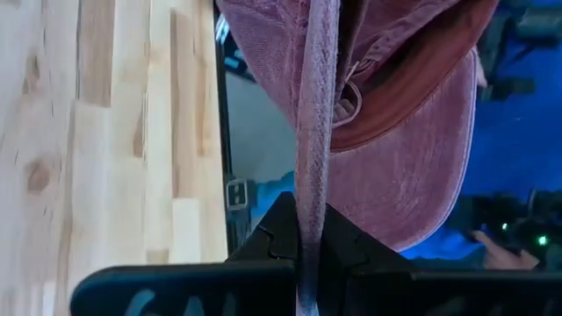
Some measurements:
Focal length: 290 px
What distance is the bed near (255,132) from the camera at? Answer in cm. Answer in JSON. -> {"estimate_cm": null}
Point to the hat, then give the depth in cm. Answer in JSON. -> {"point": [309, 220], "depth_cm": 8.0}
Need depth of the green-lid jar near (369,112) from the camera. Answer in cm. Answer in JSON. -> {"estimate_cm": null}
